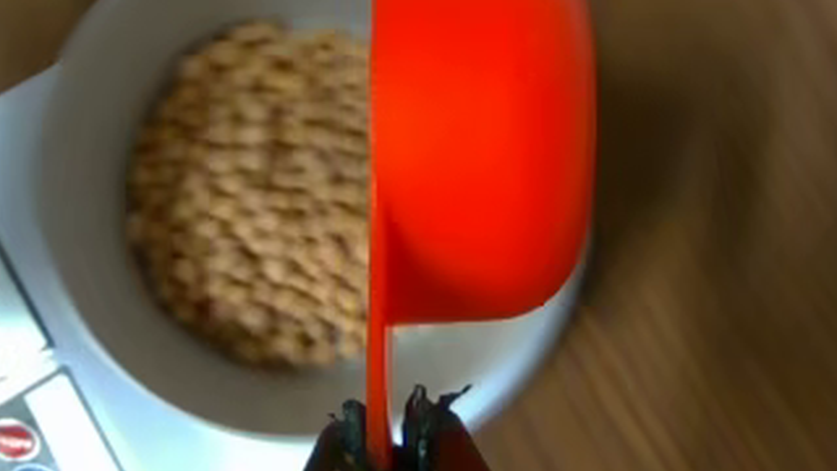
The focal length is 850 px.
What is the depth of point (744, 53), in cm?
28.4
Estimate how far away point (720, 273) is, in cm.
27.3
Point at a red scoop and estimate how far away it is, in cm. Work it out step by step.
Location: (485, 87)
Opposite edges: (371, 189), (588, 191)
Apparent size = √((588 − 371)² + (191 − 189)²) = 217 px
Actual size ≈ 2.7 cm
Depth = focal length × actual size / apparent size = 850 × 2.7 / 217 = 10.6 cm
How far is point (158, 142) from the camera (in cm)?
22.0
